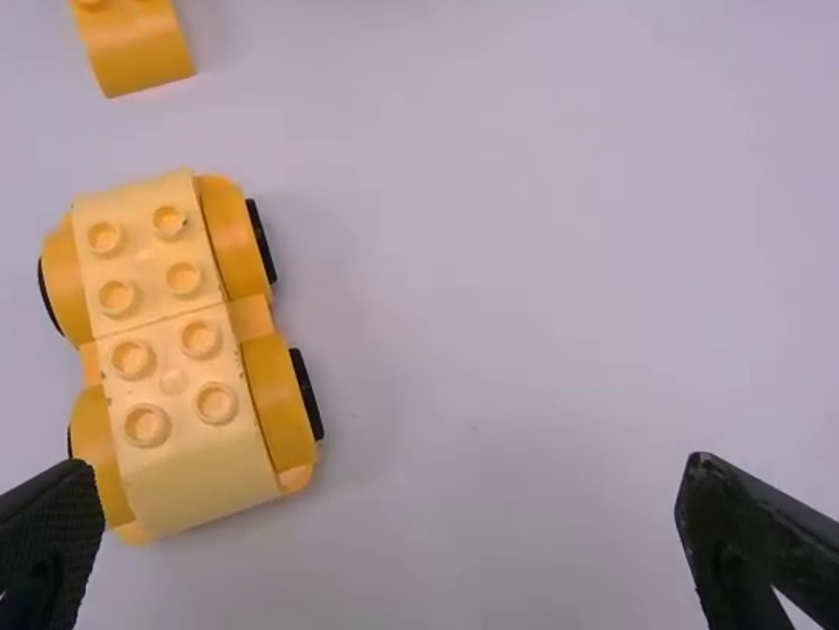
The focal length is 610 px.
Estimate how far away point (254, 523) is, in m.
0.168
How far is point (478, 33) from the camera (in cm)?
23.6
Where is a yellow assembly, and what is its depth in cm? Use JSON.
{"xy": [198, 427], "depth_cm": 13.9}
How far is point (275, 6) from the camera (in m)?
0.231
